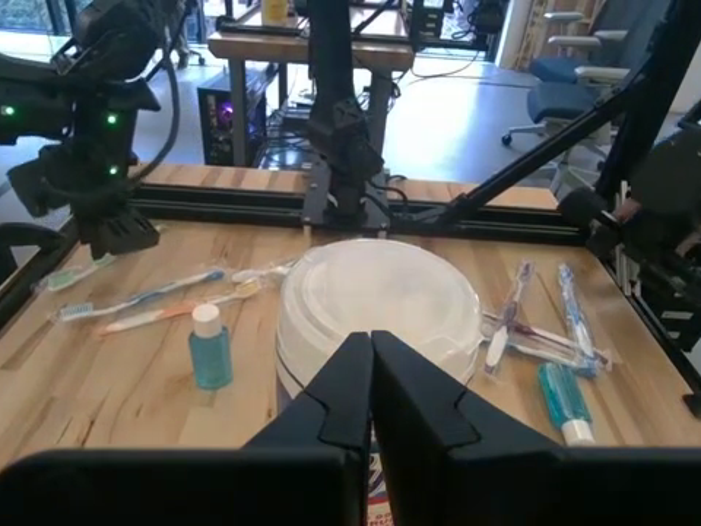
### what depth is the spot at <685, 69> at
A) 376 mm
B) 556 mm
B

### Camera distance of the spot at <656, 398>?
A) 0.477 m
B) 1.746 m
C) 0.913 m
A

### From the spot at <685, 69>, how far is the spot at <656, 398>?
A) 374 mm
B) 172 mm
A

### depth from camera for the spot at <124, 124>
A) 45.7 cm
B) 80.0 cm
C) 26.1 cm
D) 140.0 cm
A

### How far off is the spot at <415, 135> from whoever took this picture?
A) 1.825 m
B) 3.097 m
B

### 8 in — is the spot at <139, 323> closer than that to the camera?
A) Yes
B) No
B

